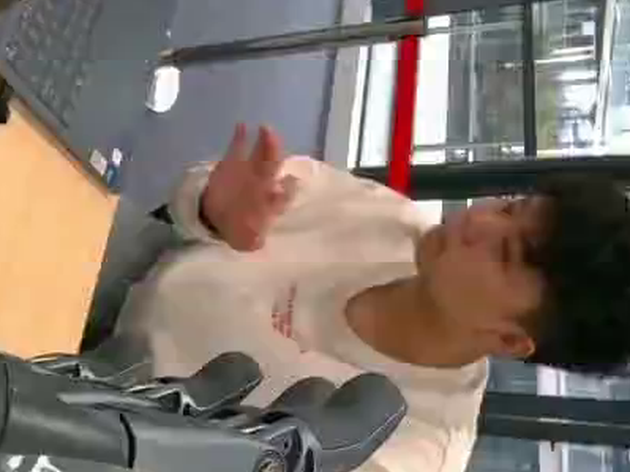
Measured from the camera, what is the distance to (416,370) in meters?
0.77

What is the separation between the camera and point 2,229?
54.7 cm

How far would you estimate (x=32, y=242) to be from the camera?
58.8 centimetres

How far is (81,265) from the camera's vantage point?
2.169 ft

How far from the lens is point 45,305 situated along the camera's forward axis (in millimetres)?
607

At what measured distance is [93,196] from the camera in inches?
26.95

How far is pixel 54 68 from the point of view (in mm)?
594

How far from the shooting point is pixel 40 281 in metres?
0.60
